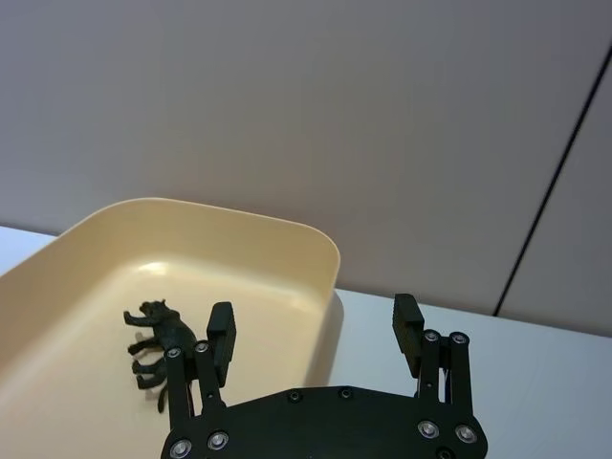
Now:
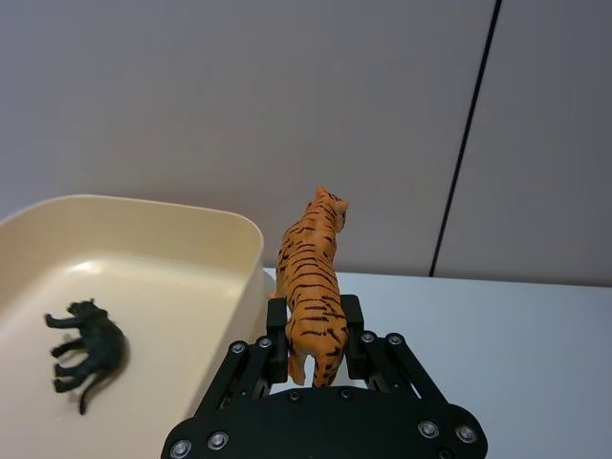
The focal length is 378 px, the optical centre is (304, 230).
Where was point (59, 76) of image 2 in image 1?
[161, 85]
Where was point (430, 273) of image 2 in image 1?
[495, 313]
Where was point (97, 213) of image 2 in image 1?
[171, 216]
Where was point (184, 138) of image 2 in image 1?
[267, 153]
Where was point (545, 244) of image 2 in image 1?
out of view
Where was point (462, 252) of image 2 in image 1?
[534, 296]
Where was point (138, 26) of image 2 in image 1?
[243, 45]
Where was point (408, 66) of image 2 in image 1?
[508, 103]
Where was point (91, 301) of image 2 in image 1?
[162, 302]
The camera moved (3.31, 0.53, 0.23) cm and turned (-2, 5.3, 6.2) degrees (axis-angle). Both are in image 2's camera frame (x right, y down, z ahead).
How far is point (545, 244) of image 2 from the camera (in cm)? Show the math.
Same point in image 1: out of view, so can't triangulate
Depth ≈ 35.3 cm
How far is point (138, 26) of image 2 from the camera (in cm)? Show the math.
Same point in image 1: (243, 45)
Lens distortion: small
With the camera's turn undone = (243, 45) rotated by (2, -5.3, -6.2) degrees = (184, 34)
Disparity in x = 184 − 138 = 46 px
Pixels from centre = 184 − 304 = -120 px
Depth = (focal length × move right − pixels from centre × move ahead) ÷ disparity = (378 × 3.31 − (-120) × 0.23) ÷ 46 = (1251.18 − (-27.6)) ÷ 46 = 1278.78 ÷ 46 = 27.8 cm
